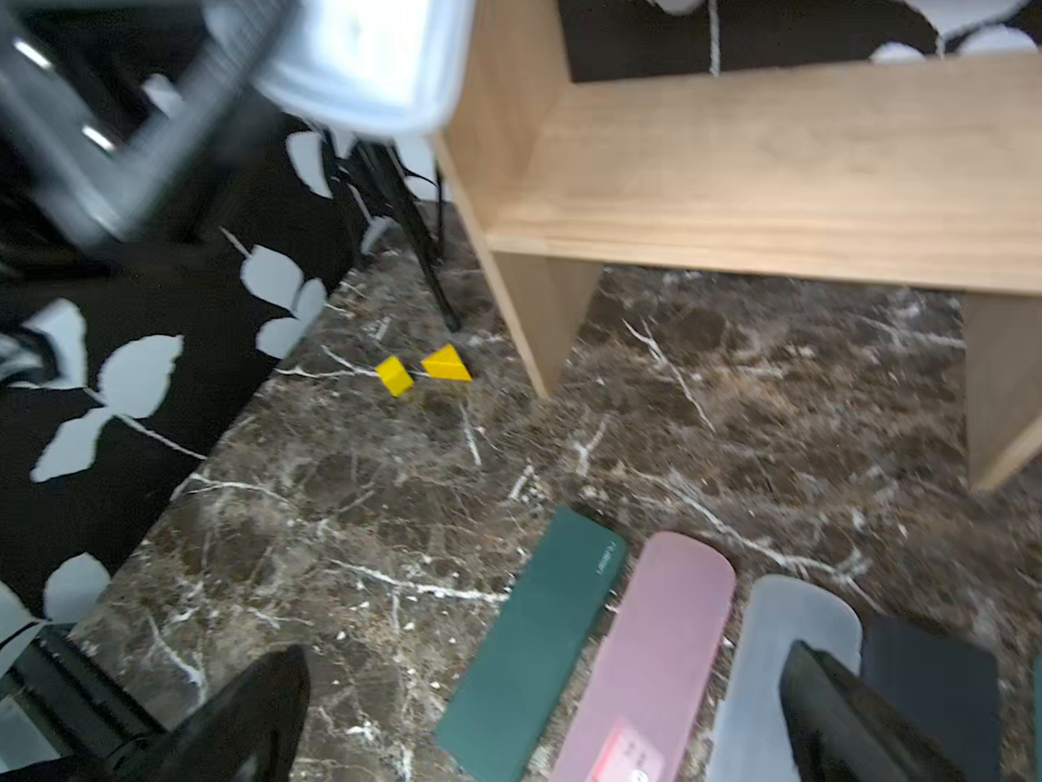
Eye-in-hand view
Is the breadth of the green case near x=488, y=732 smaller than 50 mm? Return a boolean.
false

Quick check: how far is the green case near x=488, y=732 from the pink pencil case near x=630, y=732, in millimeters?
104 mm

